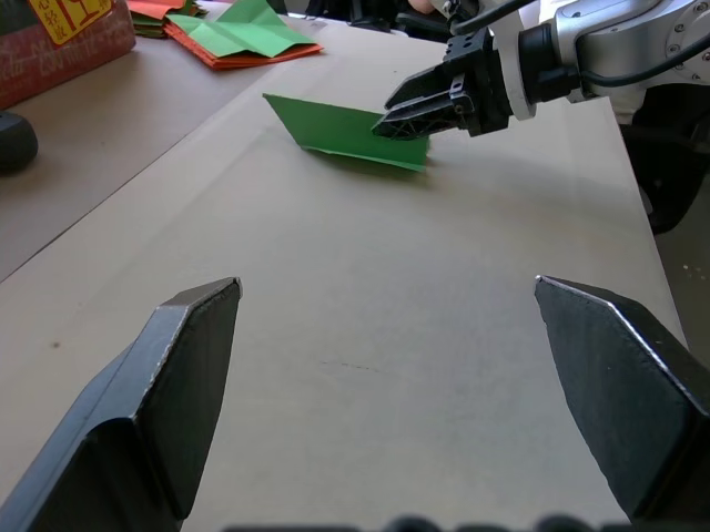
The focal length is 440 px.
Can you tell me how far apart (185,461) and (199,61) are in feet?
1.755

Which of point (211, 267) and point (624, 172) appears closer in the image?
point (211, 267)

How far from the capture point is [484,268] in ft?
0.915

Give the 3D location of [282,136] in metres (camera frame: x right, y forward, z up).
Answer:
(-0.064, 0.384, 0.113)

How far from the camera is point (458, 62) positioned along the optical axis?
0.970 ft

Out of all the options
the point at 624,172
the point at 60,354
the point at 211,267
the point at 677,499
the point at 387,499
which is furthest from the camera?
the point at 624,172

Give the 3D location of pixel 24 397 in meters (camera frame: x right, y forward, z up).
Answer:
(-0.148, 0.192, -0.059)

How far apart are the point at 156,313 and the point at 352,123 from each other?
0.966ft

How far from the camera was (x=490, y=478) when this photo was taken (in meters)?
0.184

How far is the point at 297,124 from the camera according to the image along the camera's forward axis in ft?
1.158

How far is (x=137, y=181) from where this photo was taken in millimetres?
317

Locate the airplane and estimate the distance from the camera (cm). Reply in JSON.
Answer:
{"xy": [343, 132], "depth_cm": 35.0}

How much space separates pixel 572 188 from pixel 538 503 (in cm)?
26.7

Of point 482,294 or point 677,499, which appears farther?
point 482,294

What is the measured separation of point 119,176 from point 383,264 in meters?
0.206

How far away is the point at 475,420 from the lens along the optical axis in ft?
0.665

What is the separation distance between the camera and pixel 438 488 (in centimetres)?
17.9

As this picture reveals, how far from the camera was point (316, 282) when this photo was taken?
0.258m
